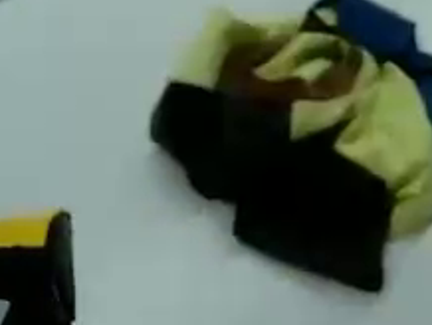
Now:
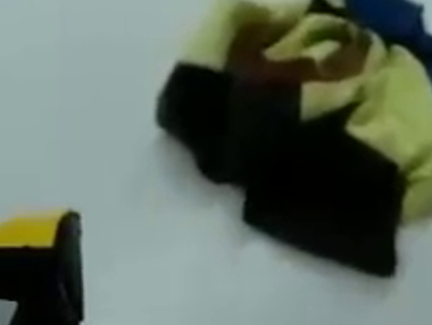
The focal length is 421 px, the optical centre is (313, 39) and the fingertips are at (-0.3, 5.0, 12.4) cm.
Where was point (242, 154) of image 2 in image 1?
[232, 171]
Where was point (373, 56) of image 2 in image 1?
[364, 73]
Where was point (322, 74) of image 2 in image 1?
[312, 93]
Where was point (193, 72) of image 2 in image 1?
[185, 90]
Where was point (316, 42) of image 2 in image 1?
[307, 61]
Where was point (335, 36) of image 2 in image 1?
[327, 54]
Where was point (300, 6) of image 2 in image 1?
[292, 25]
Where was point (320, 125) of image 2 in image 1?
[309, 143]
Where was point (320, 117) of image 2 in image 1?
[309, 136]
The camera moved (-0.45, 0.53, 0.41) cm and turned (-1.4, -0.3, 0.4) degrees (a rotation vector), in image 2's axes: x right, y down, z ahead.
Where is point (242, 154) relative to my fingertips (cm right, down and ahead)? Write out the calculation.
Match in image 1: (232, 171)
Lens distortion: small
Corrected for the turn = (232, 171) rotated by (1.4, 0.3, -0.4) degrees = (236, 160)
Shift in x = 236 - 242 = -6 px, too small to triangulate
Depth by eye: about 24.0 cm
Right of the camera: about -4.2 cm
Down from the camera: about 6.8 cm
Offset = (right, down, depth) - fingertips = (-4.2, 6.8, 24.0) - (-0.3, 5.0, 12.4) = (-3.9, 1.8, 11.6) cm
Between the fingers? no
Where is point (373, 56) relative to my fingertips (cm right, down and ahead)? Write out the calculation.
Match in image 1: (364, 73)
Lens distortion: small
Corrected for the turn = (364, 73) rotated by (1.4, 0.3, -0.4) degrees = (366, 62)
Shift in x = 366 - 373 = -7 px, too small to triangulate
Depth by eye: about 31.8 cm
Right of the camera = (x - centre x) * depth / focal length = (373 - 313) * 31.8 / 421 = 4.5 cm
Down from the camera = (y - centre y) * depth / focal length = (56 - 39) * 31.8 / 421 = 1.3 cm
Offset = (right, down, depth) - fingertips = (4.5, 1.3, 31.8) - (-0.3, 5.0, 12.4) = (4.8, -3.7, 19.4) cm
Between the fingers? no
